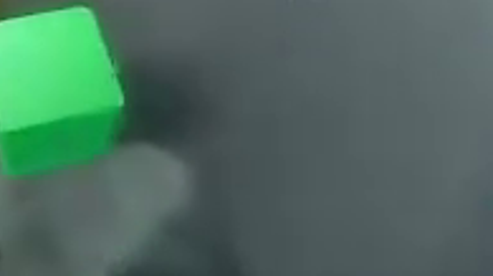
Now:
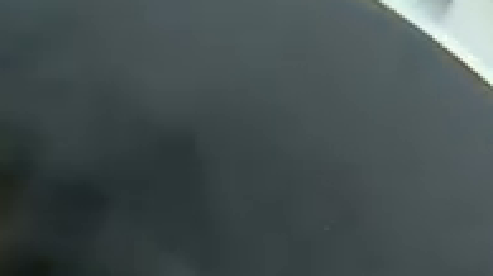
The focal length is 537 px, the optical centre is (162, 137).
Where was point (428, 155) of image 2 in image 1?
out of view
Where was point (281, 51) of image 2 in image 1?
out of view
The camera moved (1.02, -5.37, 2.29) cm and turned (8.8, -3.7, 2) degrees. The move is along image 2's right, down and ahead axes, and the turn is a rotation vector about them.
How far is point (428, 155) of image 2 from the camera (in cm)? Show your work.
In image 1: out of view, so can't triangulate
Estimated depth: about 19.6 cm
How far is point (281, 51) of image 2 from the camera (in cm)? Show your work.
In image 1: out of view, so can't triangulate
Estimated depth: about 21.4 cm
